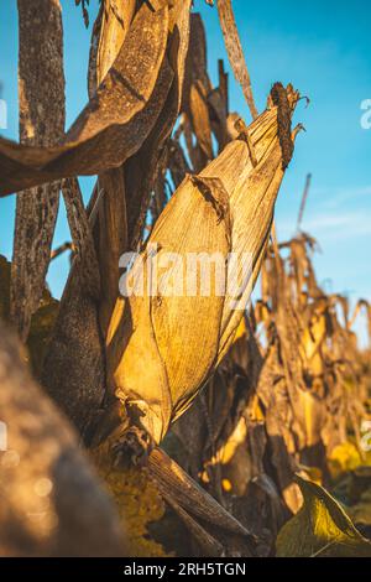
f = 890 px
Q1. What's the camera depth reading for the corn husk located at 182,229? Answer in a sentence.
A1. It's roughly 23.0 in from the lens.

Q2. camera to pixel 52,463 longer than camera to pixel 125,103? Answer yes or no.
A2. no

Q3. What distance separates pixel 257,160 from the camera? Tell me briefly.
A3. 24.8 in, roughly.

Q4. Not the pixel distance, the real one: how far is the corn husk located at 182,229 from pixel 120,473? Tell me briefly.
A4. Approximately 6.5 in.

